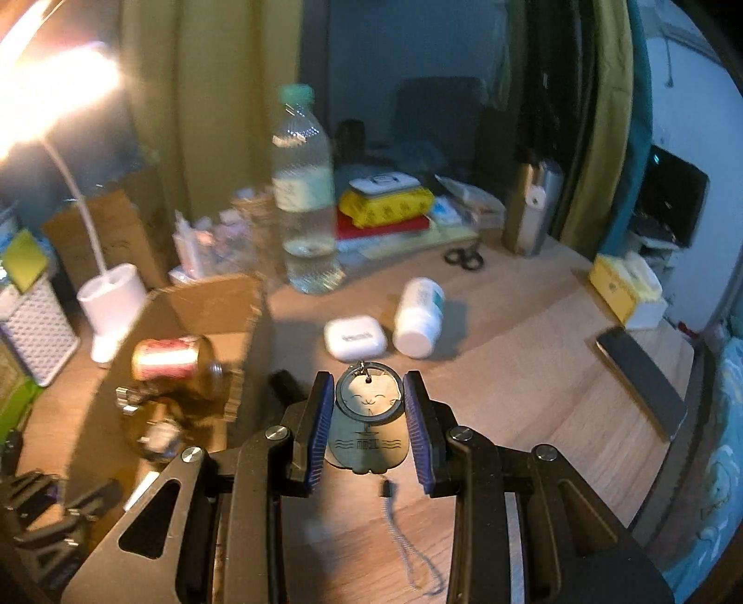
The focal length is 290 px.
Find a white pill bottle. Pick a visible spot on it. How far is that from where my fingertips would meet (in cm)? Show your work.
Where the fingertips would meet: at (369, 382), depth ~ 12.9 cm
White pill bottle: at (419, 317), depth ~ 24.9 cm
Ahead = object depth - fingertip depth = 24.9 - 12.9 = 12.0 cm
Right of the fingertips ~ 4.4 cm
Down from the fingertips ~ -2.5 cm
Straight-line distance = sqrt(ahead**2 + right**2 + down**2) = sqrt(12.0**2 + 4.4**2 + (-2.5)**2) = 13.0 cm
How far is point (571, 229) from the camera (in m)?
0.848
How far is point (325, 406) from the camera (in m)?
0.099
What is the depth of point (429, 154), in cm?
69.1
